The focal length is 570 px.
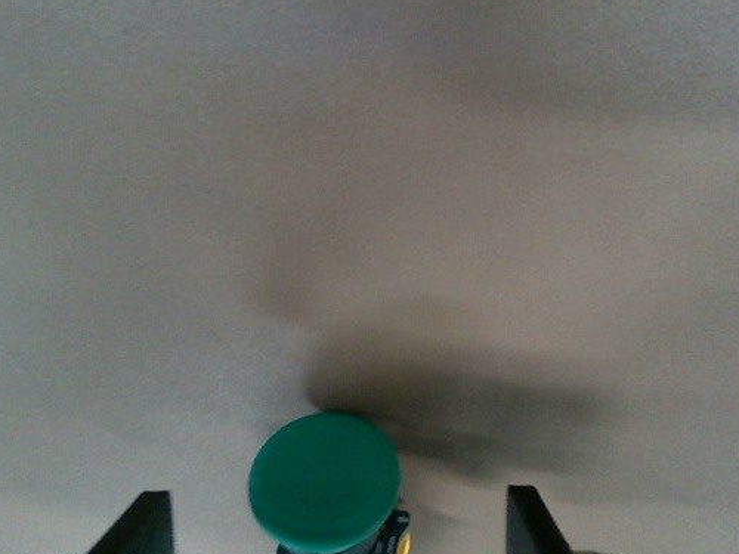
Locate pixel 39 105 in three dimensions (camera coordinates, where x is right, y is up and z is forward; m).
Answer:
(-0.070, 0.036, 0.122)

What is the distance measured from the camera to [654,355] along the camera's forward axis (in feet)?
0.416

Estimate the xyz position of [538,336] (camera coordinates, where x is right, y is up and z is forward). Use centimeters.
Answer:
(3.9, -1.4, 13.0)

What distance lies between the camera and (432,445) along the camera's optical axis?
15.9 cm

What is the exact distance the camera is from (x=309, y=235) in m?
0.127

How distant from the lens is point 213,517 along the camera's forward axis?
0.668ft

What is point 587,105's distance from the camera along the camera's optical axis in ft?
0.329

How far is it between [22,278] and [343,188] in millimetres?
95

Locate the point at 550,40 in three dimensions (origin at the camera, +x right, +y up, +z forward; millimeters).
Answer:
(30, 40, 96)

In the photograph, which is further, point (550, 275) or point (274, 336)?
point (274, 336)

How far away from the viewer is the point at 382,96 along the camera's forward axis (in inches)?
4.20

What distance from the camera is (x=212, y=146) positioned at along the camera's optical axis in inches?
4.71

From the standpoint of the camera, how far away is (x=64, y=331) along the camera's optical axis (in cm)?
16.1

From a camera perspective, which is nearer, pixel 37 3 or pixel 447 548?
pixel 37 3

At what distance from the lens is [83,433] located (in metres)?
0.189

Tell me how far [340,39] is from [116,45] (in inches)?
1.76

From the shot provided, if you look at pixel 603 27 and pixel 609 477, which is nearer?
pixel 603 27

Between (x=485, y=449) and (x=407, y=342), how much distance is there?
0.138 ft

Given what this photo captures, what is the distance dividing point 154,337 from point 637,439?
5.09 inches

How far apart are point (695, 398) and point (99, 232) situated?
0.146 m

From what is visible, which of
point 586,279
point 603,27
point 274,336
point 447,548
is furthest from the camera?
point 447,548

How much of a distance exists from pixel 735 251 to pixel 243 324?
0.365 feet

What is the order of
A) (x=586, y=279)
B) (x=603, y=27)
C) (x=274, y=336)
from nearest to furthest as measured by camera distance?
(x=603, y=27)
(x=586, y=279)
(x=274, y=336)
